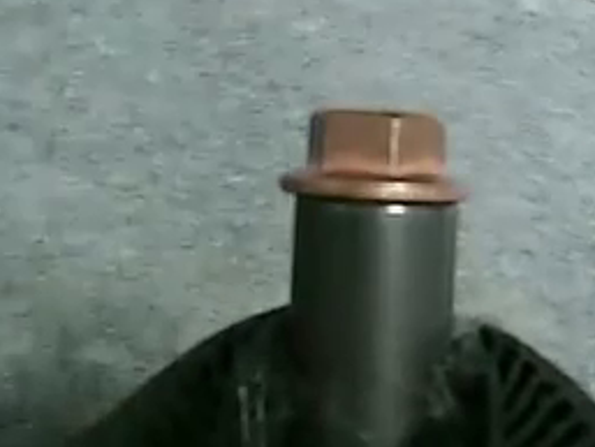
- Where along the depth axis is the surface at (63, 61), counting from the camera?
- 33.5 centimetres
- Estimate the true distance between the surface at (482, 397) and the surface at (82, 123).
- 22.2 centimetres
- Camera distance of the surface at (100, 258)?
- 27.7 centimetres
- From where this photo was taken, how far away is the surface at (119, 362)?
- 25.4 centimetres
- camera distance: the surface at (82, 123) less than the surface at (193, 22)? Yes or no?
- Yes
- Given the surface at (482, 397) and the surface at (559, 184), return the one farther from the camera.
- The surface at (559, 184)
